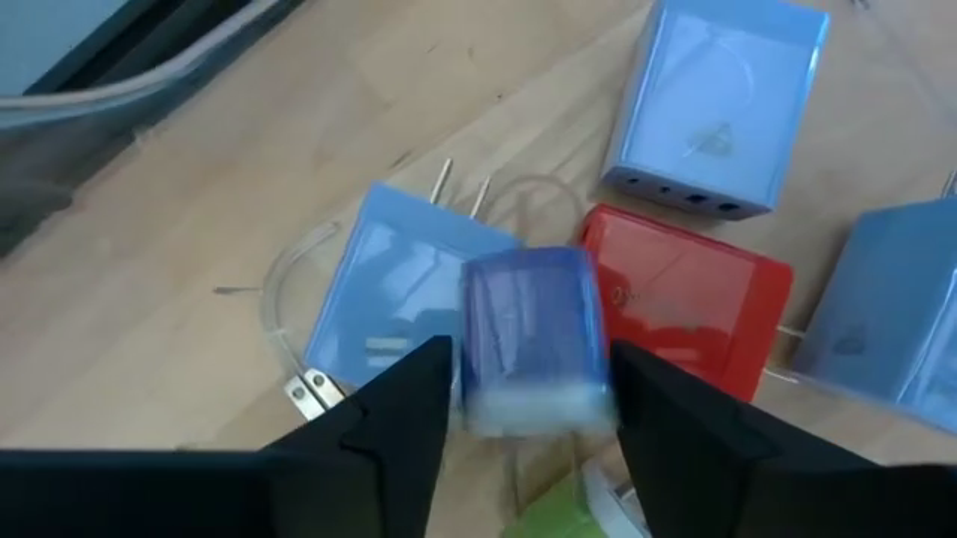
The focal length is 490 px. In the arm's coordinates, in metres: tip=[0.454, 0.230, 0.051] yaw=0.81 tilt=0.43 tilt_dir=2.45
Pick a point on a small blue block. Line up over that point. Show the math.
Small blue block: pixel (533, 342)
Spot straight below the gripper: (527, 357)
Error right in the image ≈ 0.000 m
Error up in the image ≈ 0.004 m
Image right, in the arm's axes = (cos(yaw), sin(yaw)) = (cos(0.81), sin(0.81)) = (0.689, 0.724)
Image up, in the arm's axes = (-sin(yaw), cos(yaw)) = (-0.724, 0.689)
Move = error right · image right + error up · image up = 0.000 · (0.689, 0.724) + 0.004 · (-0.724, 0.689) = (-0.003, 0.003) m
New position = tip + move = (0.454, 0.230) + (-0.003, 0.003) = (0.451, 0.233) m
Distance to move = √((-0.003)² + 0.003²) = 0.004 m
Lined up to begin with (within 0.02 m)? 0.004 < 0.02, so yes
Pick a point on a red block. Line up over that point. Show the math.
Red block: pixel (688, 299)
Spot straight below the gripper: (527, 357)
Error right in the image ≈ 0.044 m
Error up in the image ≈ 0.013 m
Image right, in the arm's axes = (cos(yaw), sin(yaw)) = (cos(0.81), sin(0.81)) = (0.689, 0.724)
Image up, in the arm's axes = (-sin(yaw), cos(yaw)) = (-0.724, 0.689)
Move = error right · image right + error up · image up = 0.044 · (0.689, 0.724) + 0.013 · (-0.724, 0.689) = (0.021, 0.041) m
New position = tip + move = (0.454, 0.230) + (0.021, 0.041) = (0.475, 0.271) m
Distance to move = √(0.021² + 0.041²) = 0.046 m
Lined up to begin with (within 0.02 m)? 0.046 ≥ 0.02, so no
